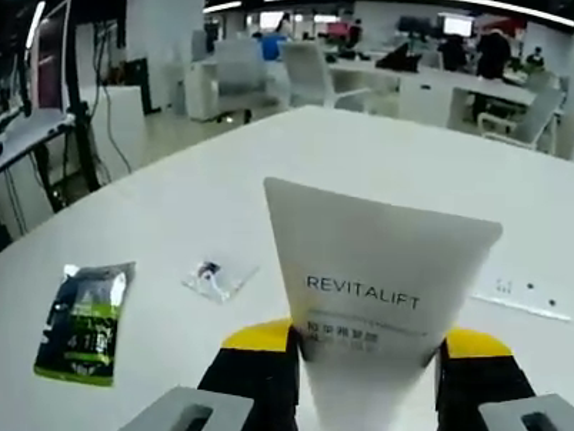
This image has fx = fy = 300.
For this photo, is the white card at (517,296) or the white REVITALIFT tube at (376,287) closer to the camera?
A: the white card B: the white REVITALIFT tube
B
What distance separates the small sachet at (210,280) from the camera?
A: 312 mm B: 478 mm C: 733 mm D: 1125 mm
A
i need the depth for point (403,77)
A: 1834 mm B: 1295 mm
A
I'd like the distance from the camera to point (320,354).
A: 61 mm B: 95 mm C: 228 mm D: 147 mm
B
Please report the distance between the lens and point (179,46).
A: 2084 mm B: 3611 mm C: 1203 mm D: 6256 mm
B
